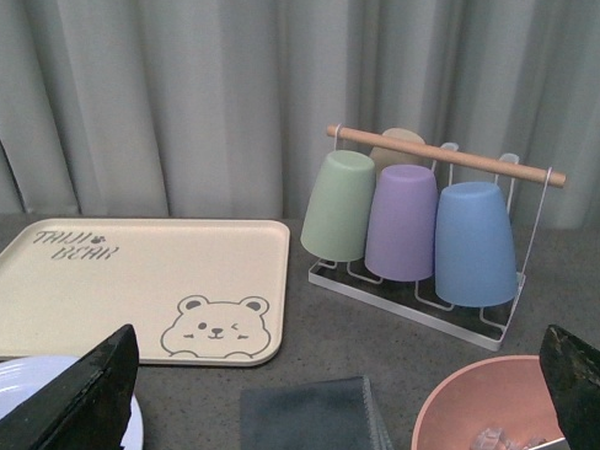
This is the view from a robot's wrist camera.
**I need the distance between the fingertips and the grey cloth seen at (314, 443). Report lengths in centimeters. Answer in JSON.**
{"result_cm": 33.7}

